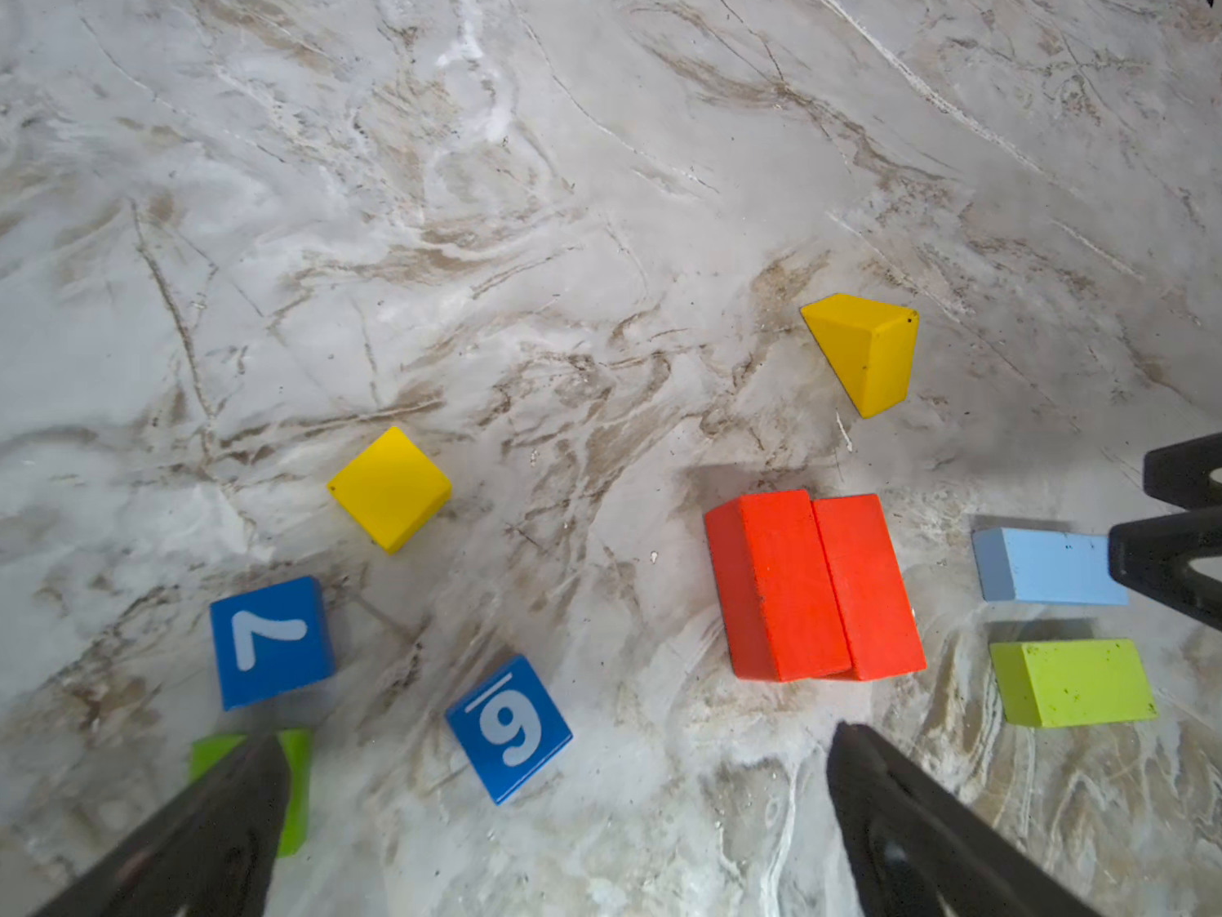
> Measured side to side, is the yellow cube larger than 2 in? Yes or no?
No
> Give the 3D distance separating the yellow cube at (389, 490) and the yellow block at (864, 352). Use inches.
8.2
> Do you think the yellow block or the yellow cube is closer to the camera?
yellow cube
